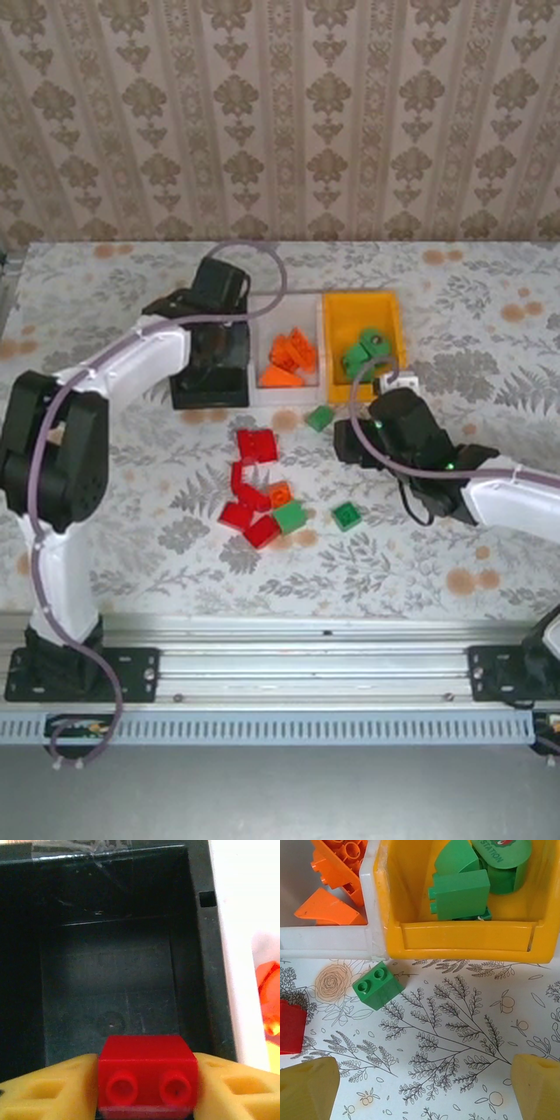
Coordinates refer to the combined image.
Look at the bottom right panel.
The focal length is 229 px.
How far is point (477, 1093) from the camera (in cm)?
15.8
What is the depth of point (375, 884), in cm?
15.6
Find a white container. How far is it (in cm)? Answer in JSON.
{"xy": [316, 936], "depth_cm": 19.4}
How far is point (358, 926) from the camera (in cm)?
18.2
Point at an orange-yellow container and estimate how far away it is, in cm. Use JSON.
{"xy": [467, 936], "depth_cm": 16.2}
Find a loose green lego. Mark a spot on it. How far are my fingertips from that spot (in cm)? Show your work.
Where the fingertips would meet: pixel (424, 1066), depth ≈ 9.3 cm
Loose green lego: pixel (378, 984), depth ≈ 17.6 cm
Forward = object depth - fingertip depth = 17.6 - 9.3 = 8.3 cm
Right of the fingertips ≈ -3.5 cm
Down from the fingertips ≈ -3.2 cm
Distance = sqrt(forward^2 + right^2 + down^2) = sqrt(8.3^2 + (-3.5)^2 + (-3.2)^2) = 9.6 cm
